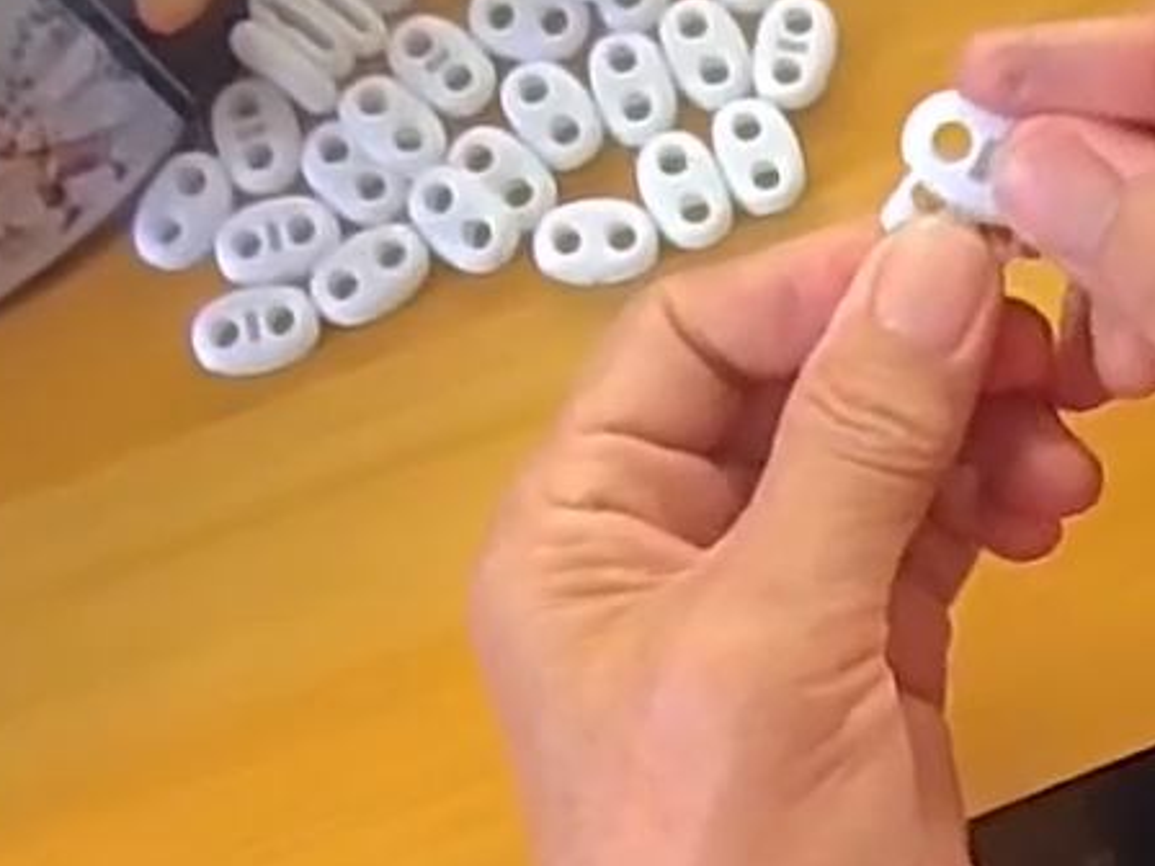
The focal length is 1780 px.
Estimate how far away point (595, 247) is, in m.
0.328
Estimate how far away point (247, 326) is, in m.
0.323
